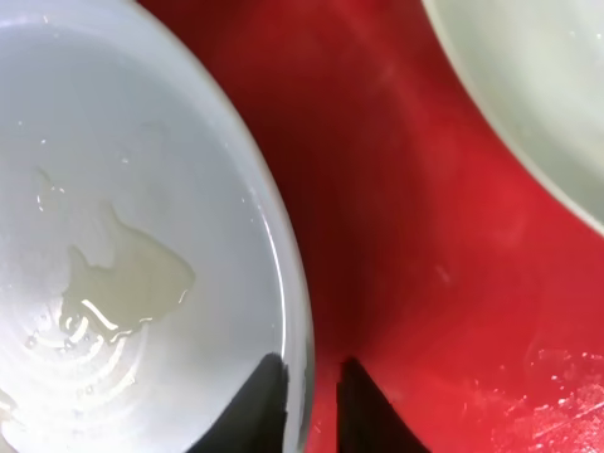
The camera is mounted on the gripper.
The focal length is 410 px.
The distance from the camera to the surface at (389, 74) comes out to 9.5 centimeters.
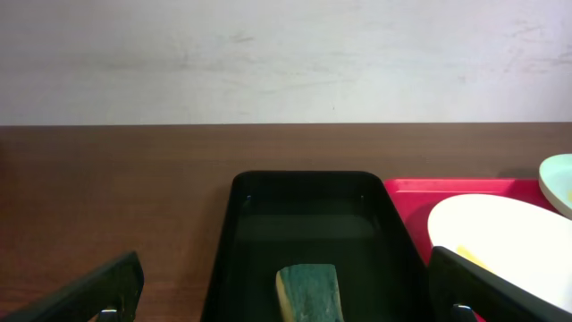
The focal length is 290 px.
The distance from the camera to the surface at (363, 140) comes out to 56.4 centimeters.
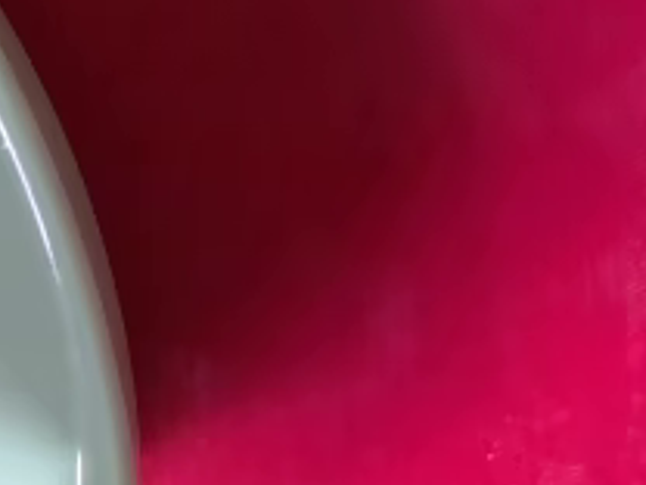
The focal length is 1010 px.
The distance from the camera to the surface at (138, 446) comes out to 11.2 centimeters.
